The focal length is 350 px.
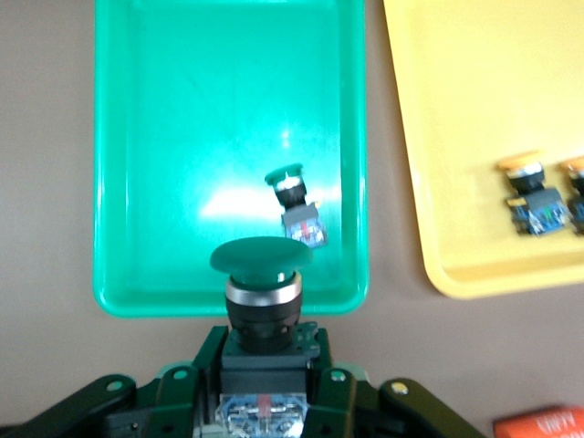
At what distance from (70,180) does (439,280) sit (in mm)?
366

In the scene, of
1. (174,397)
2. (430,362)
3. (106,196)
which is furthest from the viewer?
(430,362)

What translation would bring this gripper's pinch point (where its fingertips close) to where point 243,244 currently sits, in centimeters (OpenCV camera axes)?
(-1.1, -5.0, -1.5)

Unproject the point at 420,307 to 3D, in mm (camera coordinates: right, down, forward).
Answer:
(125, 87, 348)

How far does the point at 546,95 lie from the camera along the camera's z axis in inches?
14.01

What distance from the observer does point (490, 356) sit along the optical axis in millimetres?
348

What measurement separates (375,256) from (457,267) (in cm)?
8.2

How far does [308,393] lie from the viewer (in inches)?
5.12

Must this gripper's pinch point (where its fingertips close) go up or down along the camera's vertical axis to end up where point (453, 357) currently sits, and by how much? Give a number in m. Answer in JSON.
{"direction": "down", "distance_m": 0.076}

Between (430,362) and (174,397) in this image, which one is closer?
(174,397)

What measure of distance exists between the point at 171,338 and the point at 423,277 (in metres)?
0.26

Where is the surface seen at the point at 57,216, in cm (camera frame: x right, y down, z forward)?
(-23.2, -0.4, 34.4)

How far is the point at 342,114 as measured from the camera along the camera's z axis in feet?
1.14

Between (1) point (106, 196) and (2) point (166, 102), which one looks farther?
(2) point (166, 102)

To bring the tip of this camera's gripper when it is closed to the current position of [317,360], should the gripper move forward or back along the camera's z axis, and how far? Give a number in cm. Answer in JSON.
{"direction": "back", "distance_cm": 3.5}

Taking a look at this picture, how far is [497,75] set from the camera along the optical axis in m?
0.35

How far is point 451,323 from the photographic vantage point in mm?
349

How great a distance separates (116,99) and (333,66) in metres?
0.21

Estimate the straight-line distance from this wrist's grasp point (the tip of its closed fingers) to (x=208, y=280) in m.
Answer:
0.19

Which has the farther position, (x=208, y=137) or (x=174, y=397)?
(x=208, y=137)

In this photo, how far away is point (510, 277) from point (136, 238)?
36.1 centimetres

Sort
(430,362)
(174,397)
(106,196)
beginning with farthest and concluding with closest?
(430,362) → (106,196) → (174,397)

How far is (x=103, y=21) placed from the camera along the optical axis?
0.32 meters

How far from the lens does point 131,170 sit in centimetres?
34.6

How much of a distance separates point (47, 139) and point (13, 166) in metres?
0.04

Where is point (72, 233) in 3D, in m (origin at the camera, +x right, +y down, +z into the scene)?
(-0.218, 0.012, 0.344)

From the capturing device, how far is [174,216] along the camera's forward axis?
1.134ft
